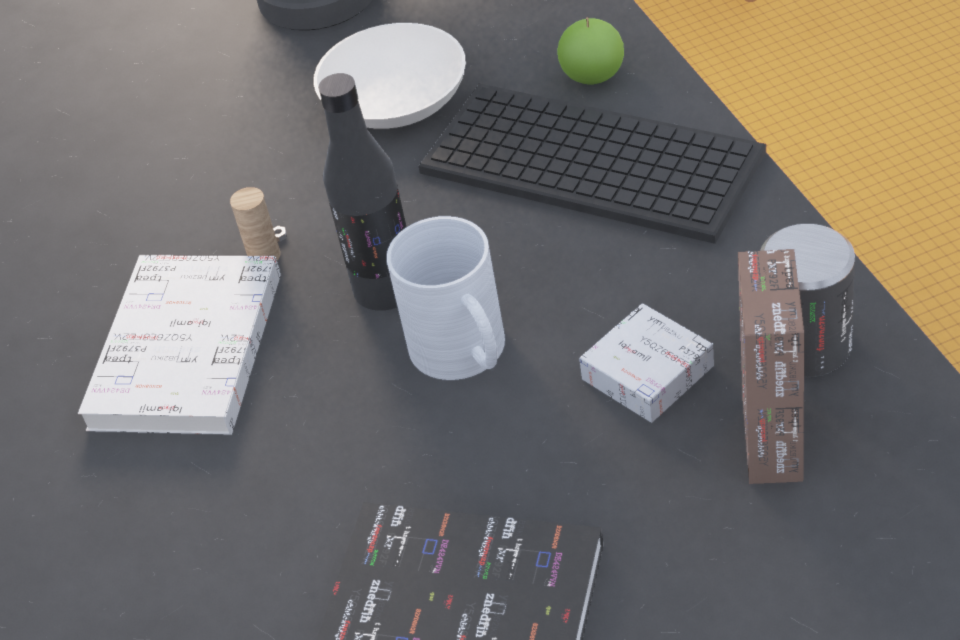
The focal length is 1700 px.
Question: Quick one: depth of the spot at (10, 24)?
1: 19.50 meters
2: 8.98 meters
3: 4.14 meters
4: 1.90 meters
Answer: 4

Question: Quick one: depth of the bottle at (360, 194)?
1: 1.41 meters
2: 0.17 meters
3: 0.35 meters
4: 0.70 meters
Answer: 1

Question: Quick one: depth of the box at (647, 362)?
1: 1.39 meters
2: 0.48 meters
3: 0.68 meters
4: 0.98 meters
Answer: 1

